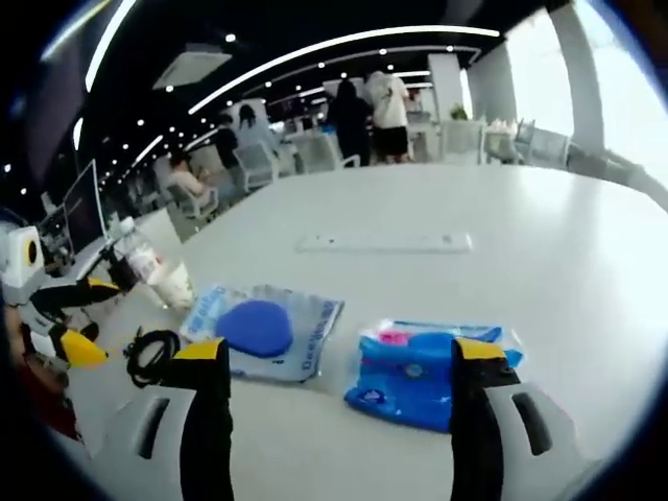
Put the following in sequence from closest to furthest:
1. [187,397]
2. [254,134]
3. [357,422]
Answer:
[357,422] → [187,397] → [254,134]

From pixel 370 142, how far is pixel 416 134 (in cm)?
62.7

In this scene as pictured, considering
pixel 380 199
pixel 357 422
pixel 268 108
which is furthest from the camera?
pixel 268 108

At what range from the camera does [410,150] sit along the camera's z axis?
2357 millimetres

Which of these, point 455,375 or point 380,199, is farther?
point 380,199

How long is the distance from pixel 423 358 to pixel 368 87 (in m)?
2.580

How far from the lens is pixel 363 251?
1.140 ft

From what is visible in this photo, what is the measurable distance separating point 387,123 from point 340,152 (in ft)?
2.013

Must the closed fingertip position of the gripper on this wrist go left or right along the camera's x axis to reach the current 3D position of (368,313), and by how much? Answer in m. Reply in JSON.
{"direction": "right", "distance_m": 0.023}

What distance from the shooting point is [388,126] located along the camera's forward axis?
2.086 metres

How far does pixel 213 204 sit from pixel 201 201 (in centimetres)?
15.7

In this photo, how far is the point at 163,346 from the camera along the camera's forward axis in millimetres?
225

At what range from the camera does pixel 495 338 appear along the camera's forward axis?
0.147m

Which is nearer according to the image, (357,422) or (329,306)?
(357,422)

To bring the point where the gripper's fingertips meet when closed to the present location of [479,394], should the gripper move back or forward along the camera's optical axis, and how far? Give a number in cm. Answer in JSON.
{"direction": "back", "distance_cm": 7.2}

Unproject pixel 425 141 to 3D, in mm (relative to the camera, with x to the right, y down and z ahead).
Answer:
(1053, -1275, 2327)

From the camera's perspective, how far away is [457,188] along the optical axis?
50.4cm

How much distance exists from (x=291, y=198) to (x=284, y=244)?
30.9 cm

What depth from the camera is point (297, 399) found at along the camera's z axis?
0.530 feet

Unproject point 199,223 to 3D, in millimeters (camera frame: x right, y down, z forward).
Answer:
(-1704, -278, 2338)

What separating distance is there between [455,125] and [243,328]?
6.584 feet

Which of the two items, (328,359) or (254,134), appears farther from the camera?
(254,134)

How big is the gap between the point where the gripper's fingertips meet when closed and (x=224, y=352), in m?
0.077

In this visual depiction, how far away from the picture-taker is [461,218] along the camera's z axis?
14.61 inches

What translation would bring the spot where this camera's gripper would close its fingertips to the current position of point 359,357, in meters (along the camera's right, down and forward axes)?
(0.009, 0.050, 0.064)

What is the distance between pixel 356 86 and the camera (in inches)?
81.01

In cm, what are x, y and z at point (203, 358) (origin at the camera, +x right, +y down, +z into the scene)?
(-5.8, 4.8, 7.3)
